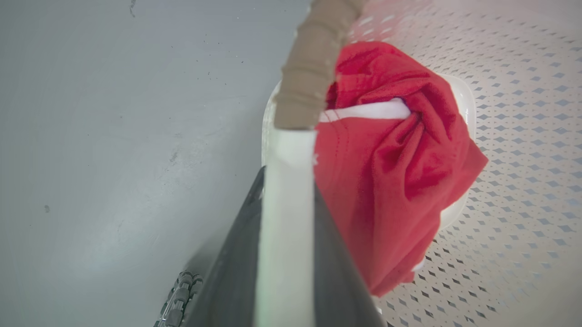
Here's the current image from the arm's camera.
Range to the surface at x=87, y=117, in cm? Return JSON.
Answer:
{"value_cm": 40.7}
Range to the surface at x=83, y=282, in cm? Return JSON.
Answer:
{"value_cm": 39.2}
Range to the surface at x=64, y=202, in cm? Return JSON.
Answer:
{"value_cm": 40.8}
Range to the surface at x=86, y=281, in cm? Return JSON.
Answer:
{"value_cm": 39.3}
Range to the surface at x=177, y=58, in cm? Return JSON.
Answer:
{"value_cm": 42.8}
Range to the surface at x=62, y=175, in cm? Return JSON.
Answer:
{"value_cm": 40.6}
how about the surface at x=167, y=47, is it farther than 100 cm from the camera
Return JSON.
Answer:
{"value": false}
Now find how far the surface at x=86, y=281 is from the surface at x=62, y=175. Measure in cm. Return JSON.
Answer:
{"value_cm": 20.5}
